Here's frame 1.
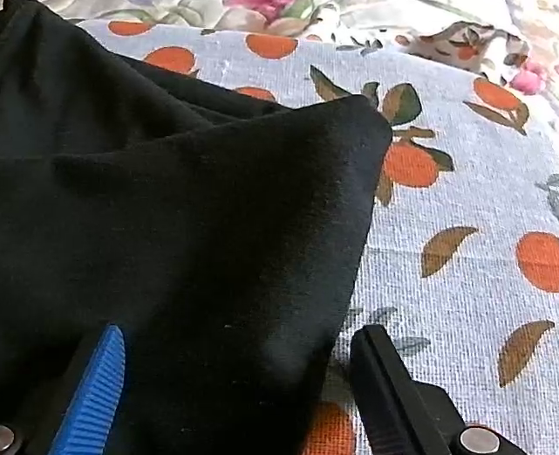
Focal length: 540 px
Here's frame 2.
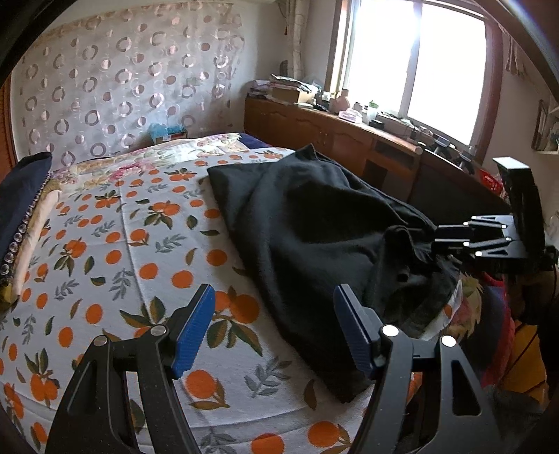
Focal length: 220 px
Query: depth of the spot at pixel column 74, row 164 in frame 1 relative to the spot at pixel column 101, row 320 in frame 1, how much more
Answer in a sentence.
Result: The spot at pixel column 74, row 164 in frame 1 is more remote from the camera than the spot at pixel column 101, row 320 in frame 1 by 1.1 inches.
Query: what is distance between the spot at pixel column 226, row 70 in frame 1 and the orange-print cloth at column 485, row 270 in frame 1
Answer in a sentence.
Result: The straight-line distance between the spot at pixel column 226, row 70 in frame 1 and the orange-print cloth at column 485, row 270 in frame 1 is 4.7 inches.
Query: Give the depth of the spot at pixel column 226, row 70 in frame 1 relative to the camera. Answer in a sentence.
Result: The z-distance from the camera to the spot at pixel column 226, row 70 in frame 1 is 8.1 inches.
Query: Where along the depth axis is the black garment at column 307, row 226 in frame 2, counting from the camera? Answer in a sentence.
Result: Looking through the camera, the black garment at column 307, row 226 in frame 2 is about 9.8 inches away.
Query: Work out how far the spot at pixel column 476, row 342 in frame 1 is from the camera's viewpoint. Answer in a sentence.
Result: Along the camera's viewing axis, the spot at pixel column 476, row 342 in frame 1 is 5.6 inches out.
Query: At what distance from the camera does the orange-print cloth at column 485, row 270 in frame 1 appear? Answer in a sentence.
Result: Judging by eye, the orange-print cloth at column 485, row 270 in frame 1 is 6.1 inches from the camera.
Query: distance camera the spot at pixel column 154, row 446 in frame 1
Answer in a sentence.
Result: Along the camera's viewing axis, the spot at pixel column 154, row 446 in frame 1 is 4.6 inches out.
